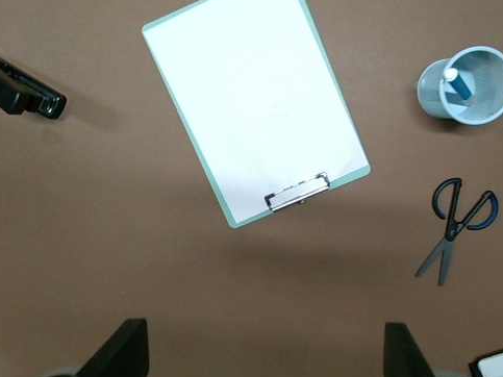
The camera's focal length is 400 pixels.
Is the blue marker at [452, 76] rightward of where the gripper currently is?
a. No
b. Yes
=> b.
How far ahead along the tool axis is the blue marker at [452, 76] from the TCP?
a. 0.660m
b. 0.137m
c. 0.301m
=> c.
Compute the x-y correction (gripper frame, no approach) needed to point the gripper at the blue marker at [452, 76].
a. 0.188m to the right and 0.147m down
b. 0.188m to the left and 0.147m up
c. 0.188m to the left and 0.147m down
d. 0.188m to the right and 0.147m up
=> d.
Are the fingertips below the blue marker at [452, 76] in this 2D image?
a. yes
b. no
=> a.
